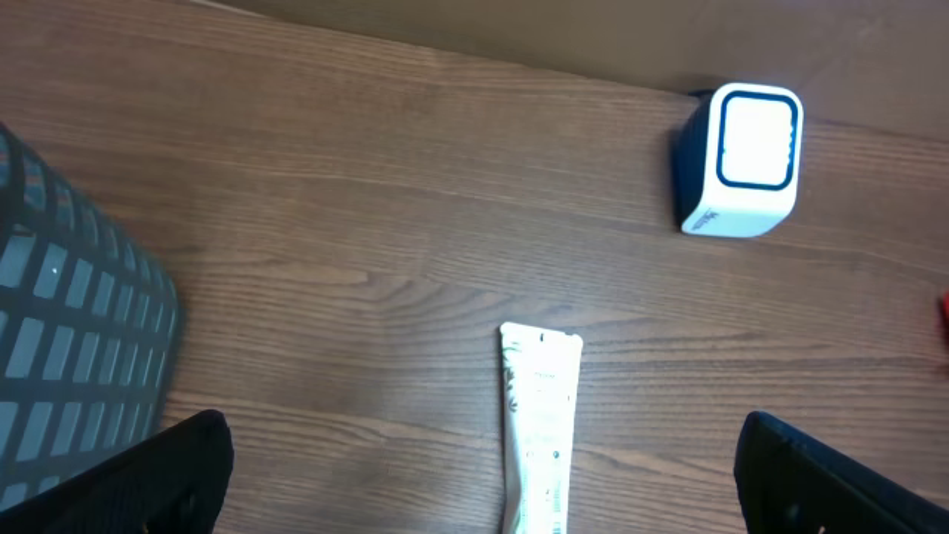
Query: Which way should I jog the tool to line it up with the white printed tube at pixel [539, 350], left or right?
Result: Right.
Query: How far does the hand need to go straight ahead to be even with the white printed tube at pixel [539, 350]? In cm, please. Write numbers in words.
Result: Twenty-eight centimetres.
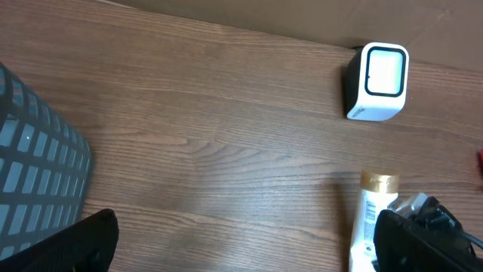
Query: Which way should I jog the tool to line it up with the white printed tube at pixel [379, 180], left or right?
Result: Right.
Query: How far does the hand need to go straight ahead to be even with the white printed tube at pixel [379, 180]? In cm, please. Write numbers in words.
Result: Twenty centimetres.
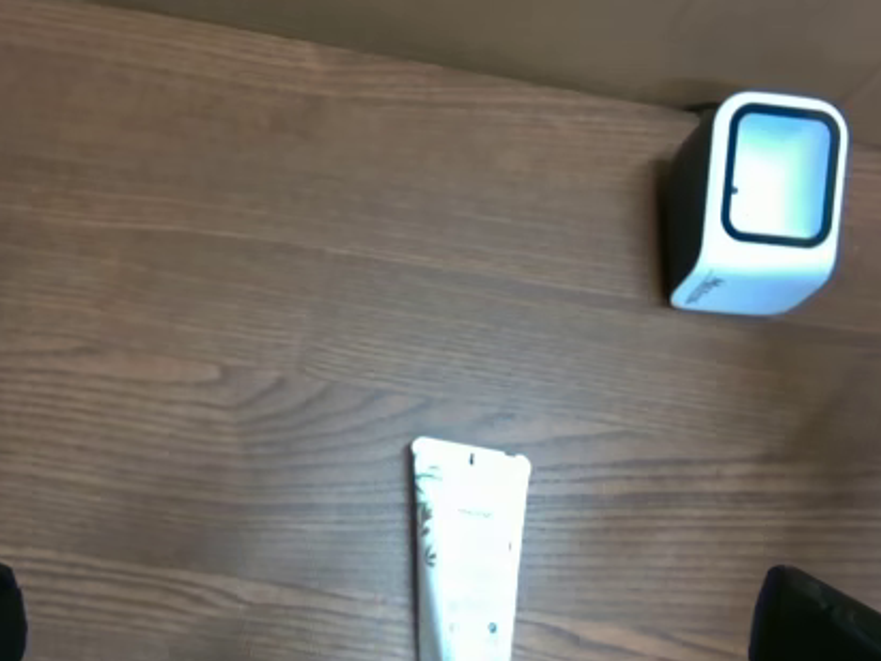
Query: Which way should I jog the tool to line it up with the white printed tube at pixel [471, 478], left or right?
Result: Right.
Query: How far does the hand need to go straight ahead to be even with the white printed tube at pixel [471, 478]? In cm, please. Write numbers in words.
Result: Twenty-seven centimetres.
